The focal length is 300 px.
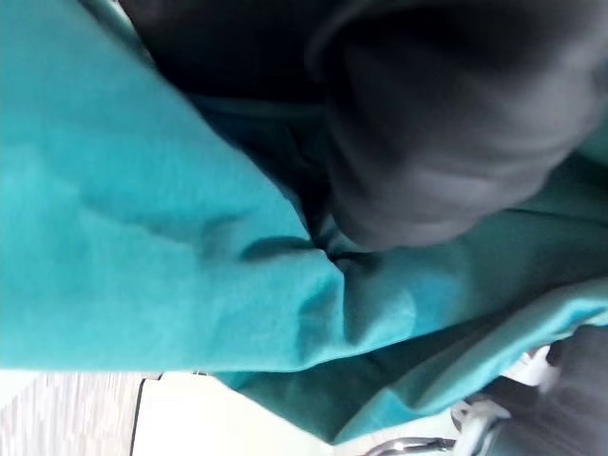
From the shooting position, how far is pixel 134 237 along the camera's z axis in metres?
0.079

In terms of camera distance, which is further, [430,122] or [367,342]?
[367,342]

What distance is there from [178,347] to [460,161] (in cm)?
8.3

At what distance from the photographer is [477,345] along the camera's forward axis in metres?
0.098

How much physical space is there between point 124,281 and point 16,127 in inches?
1.64

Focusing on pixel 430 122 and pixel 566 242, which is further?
pixel 566 242

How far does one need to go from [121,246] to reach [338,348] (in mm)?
65

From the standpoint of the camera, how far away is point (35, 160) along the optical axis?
89 mm

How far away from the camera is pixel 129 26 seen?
3.41 inches

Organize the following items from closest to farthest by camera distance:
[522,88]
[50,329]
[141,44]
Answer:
[522,88] → [50,329] → [141,44]

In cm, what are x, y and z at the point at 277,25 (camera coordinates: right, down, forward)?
(-0.9, -5.9, 8.1)

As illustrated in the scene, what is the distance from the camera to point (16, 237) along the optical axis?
0.295ft

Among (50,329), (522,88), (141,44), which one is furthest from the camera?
(141,44)

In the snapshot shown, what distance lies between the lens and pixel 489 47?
0.148ft

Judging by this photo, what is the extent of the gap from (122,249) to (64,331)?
0.023 metres

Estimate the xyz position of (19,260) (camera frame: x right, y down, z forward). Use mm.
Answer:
(-89, 5, 91)

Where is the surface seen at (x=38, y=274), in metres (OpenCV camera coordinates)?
(-0.086, 0.009, 0.094)

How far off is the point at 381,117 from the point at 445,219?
3.2cm

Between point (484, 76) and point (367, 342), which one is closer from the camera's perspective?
point (484, 76)

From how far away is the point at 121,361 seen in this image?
7.8 centimetres

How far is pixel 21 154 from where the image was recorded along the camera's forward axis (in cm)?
6.6

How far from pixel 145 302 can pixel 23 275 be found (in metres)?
0.043

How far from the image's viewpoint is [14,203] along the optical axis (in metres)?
0.082
